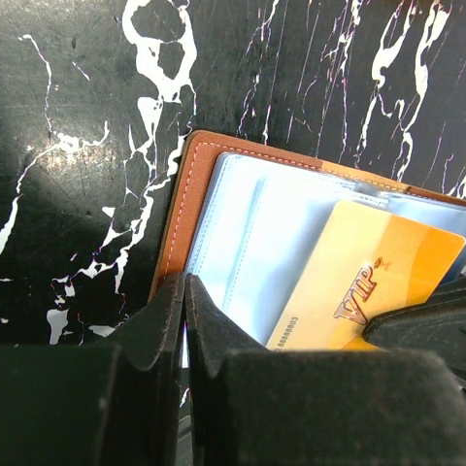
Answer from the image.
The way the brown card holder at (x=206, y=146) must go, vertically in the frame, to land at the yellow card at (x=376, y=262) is down.
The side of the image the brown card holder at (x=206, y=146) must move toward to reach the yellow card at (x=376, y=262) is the right.
